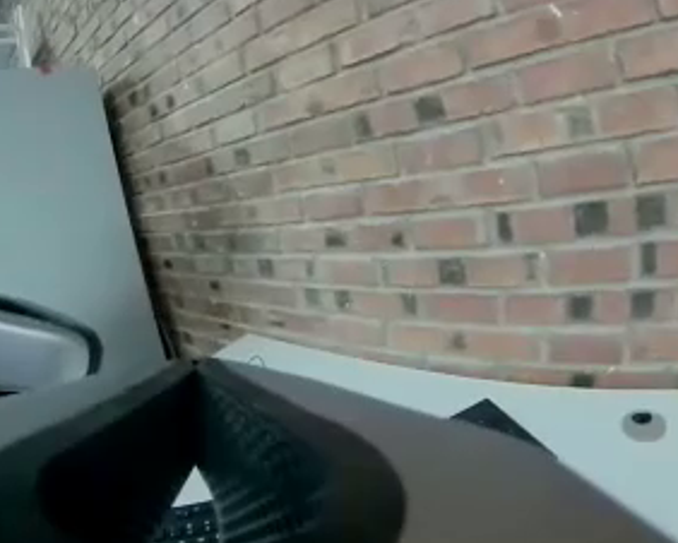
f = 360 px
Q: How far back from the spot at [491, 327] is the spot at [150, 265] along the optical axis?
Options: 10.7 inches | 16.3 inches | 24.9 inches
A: 16.3 inches
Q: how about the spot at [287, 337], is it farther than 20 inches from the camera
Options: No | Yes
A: Yes
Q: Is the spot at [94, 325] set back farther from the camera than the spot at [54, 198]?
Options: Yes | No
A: Yes
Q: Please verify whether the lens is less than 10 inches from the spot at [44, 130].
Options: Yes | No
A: No
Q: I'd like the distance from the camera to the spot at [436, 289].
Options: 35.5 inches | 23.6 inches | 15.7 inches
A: 23.6 inches
